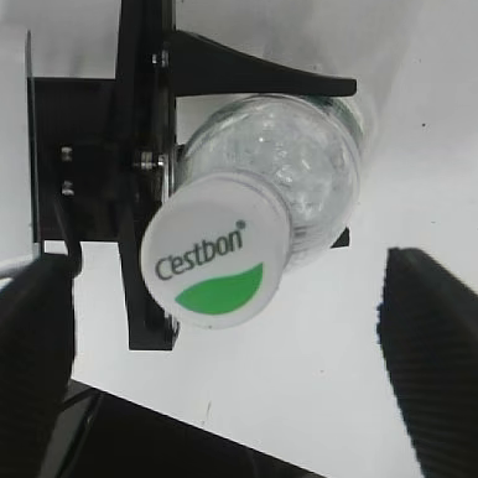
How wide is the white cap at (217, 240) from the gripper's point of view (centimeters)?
The width of the white cap at (217, 240) is 3 centimeters.

